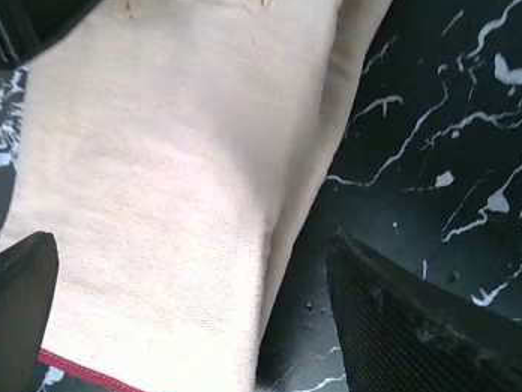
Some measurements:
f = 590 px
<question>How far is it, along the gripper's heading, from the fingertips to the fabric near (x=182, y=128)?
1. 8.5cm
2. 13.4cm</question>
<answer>1</answer>
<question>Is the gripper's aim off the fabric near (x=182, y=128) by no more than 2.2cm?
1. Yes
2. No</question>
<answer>2</answer>
